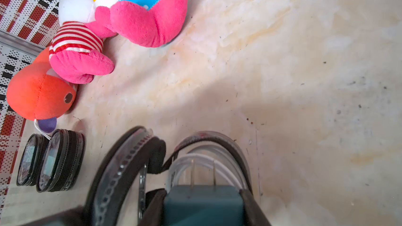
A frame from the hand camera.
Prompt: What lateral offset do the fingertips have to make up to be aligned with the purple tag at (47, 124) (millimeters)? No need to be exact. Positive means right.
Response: -317

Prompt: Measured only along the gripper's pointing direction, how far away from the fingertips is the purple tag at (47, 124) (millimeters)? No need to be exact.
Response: 214

